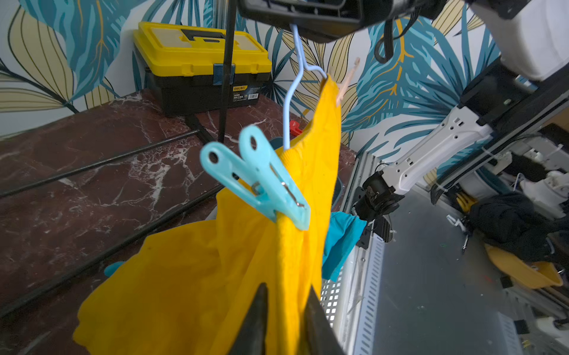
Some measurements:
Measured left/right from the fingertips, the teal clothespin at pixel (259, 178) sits 0.4 in to the left.
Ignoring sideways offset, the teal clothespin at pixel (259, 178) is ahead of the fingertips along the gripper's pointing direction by 0.3 in.
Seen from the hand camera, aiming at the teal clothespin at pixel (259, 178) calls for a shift up.
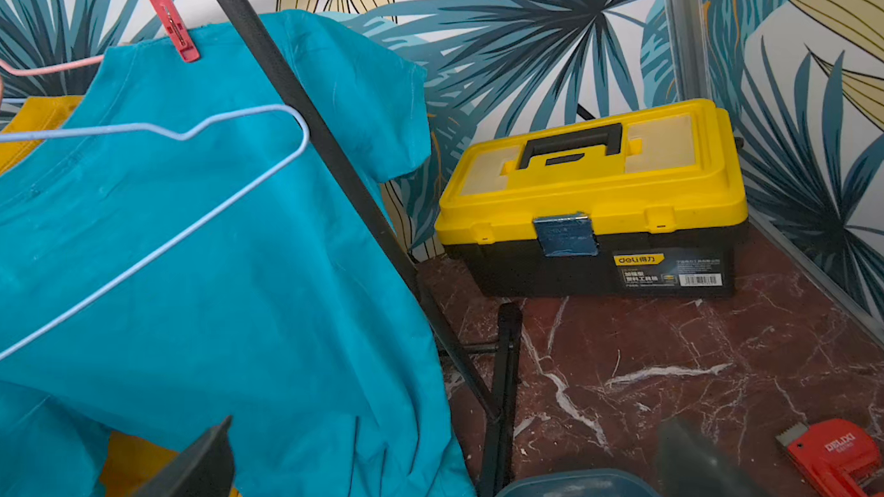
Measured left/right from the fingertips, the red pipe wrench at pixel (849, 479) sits 12.6 in to the right.
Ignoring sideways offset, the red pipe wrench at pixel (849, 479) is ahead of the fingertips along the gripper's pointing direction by 6.0 in.
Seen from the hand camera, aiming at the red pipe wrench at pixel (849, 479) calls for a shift down.
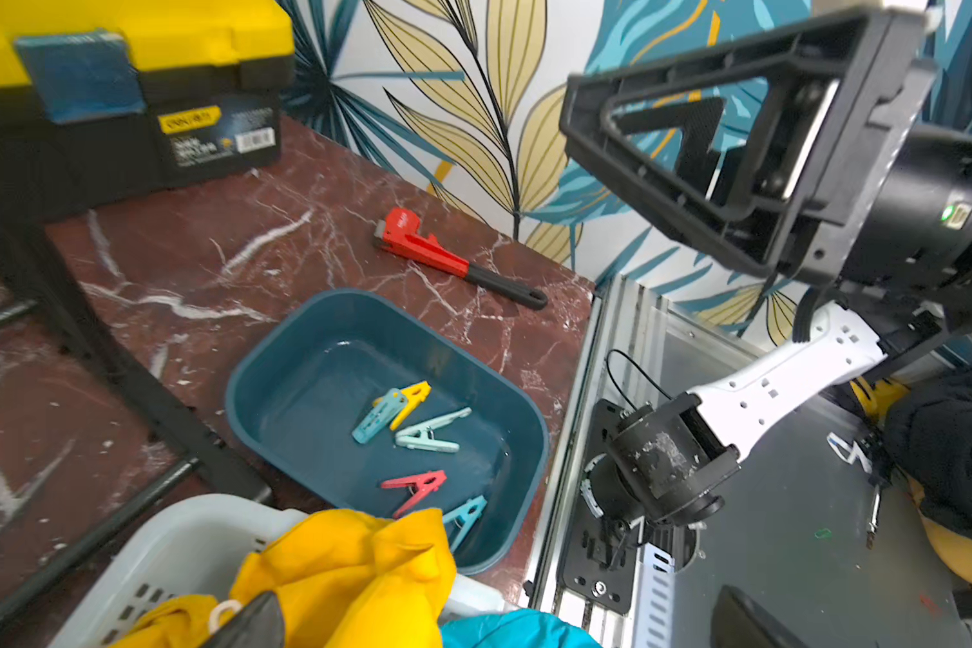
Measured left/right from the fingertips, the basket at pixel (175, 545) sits 7.0 in to the left.
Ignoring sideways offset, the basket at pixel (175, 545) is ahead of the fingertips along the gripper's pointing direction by 4.2 in.
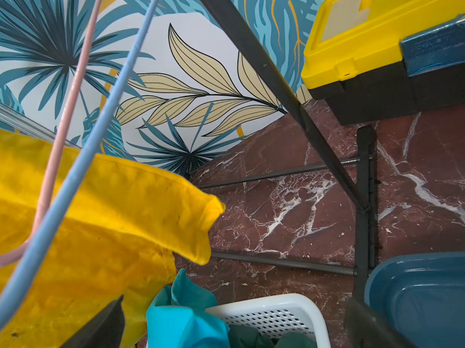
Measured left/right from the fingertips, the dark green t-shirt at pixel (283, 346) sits 2.5 in to the right.
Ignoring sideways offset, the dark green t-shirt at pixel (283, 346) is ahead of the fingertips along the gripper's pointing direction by 4.4 in.
